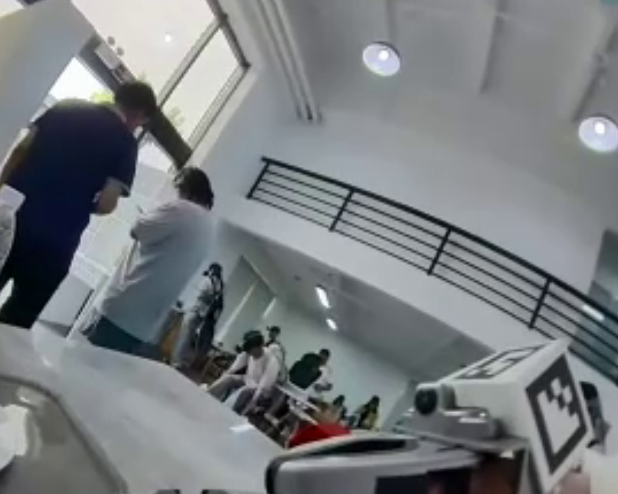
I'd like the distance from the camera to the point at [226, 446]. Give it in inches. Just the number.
24.4

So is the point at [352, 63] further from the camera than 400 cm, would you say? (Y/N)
Y

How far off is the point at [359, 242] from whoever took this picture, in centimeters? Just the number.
503.9

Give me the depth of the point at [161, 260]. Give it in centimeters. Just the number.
159.3

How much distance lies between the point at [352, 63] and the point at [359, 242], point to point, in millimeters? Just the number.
3346

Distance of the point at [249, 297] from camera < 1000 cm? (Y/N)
Y

